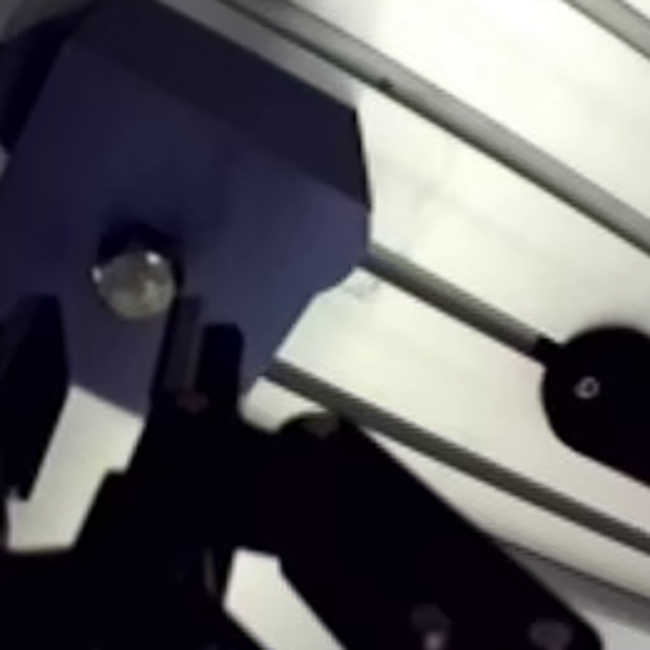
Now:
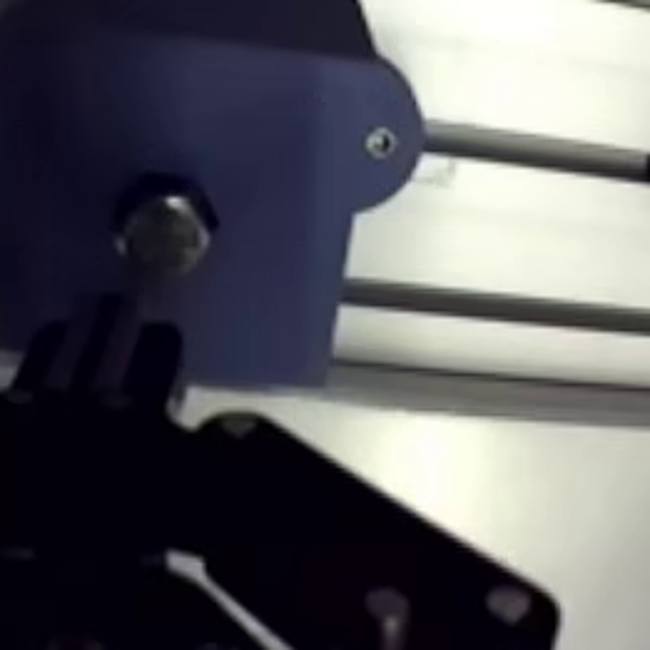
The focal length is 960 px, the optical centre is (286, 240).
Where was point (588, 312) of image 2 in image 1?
[438, 445]
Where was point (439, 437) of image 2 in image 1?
hidden
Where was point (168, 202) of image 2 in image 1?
[150, 258]
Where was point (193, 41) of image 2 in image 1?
[226, 129]
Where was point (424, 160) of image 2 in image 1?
[355, 273]
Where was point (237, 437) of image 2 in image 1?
moved
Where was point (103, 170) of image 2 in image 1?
[103, 204]
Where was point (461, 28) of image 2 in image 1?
[432, 176]
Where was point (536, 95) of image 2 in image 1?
[470, 254]
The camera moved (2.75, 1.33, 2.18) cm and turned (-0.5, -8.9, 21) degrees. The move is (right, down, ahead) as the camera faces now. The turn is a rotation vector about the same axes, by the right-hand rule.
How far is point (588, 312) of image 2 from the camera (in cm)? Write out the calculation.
Same point in image 1: (438, 445)
Lens distortion: too large to triangulate
Depth: about 28.6 cm
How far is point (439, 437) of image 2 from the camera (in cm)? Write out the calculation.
Same point in image 1: hidden, so can't triangulate
Depth: about 28.7 cm
